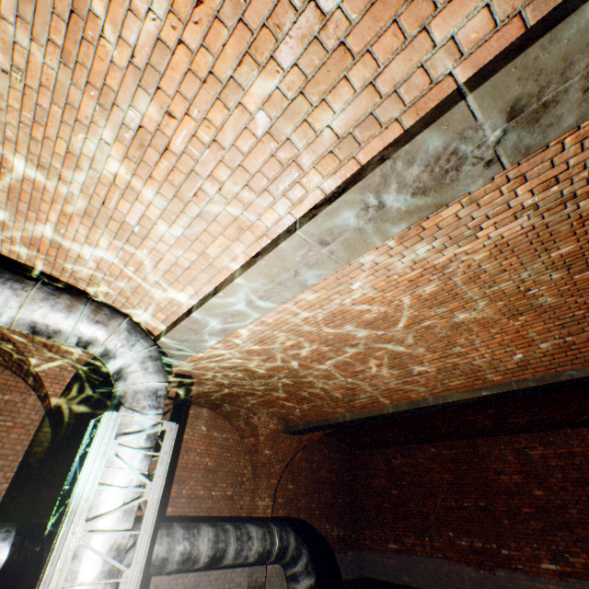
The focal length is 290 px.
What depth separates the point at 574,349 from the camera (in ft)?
13.9

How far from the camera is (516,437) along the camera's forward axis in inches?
333

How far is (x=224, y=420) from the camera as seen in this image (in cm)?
874

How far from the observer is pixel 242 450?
8.75m

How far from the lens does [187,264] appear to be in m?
2.94

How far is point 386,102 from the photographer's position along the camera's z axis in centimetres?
167

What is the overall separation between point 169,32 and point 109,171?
1.16 metres

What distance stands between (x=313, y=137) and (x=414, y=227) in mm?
1116

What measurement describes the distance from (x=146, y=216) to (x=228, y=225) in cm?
76

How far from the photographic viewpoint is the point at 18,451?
5672mm

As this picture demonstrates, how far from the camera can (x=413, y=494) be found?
9.80 meters

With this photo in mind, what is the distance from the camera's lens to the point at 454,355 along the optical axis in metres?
4.84

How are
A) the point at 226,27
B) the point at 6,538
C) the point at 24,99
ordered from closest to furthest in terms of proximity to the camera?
the point at 226,27 → the point at 24,99 → the point at 6,538

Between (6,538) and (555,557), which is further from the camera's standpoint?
(555,557)

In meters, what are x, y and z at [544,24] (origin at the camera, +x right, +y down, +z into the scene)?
(1.11, -1.20, 1.30)

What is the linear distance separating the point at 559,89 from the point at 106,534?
4.64m

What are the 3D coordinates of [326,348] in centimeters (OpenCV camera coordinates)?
(54, 91, 499)

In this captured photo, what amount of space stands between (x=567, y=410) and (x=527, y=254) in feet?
22.4

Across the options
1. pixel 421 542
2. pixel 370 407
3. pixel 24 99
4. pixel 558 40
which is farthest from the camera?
pixel 421 542

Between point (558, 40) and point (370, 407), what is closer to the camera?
point (558, 40)

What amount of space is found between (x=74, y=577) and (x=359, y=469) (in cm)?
1100

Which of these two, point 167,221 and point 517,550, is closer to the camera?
point 167,221

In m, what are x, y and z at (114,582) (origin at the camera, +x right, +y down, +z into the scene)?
(-1.66, 2.65, 2.72)
